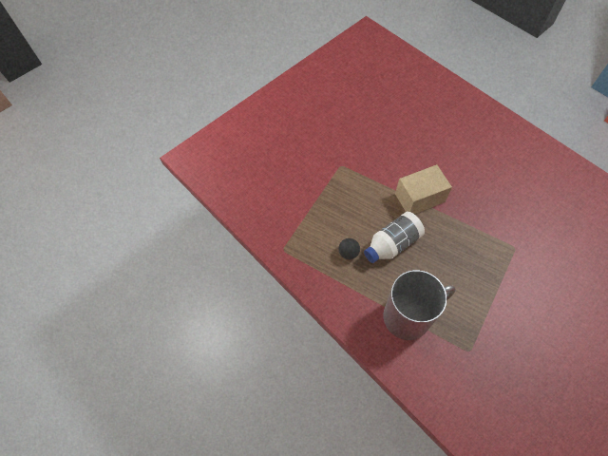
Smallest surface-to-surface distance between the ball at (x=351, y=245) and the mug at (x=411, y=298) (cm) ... 10 cm
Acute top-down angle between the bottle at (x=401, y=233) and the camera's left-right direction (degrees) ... 37 deg
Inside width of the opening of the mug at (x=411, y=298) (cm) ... 9 cm
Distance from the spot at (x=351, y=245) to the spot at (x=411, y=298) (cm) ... 15 cm
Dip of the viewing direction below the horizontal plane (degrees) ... 62 deg
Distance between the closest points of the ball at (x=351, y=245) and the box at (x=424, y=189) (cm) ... 13 cm
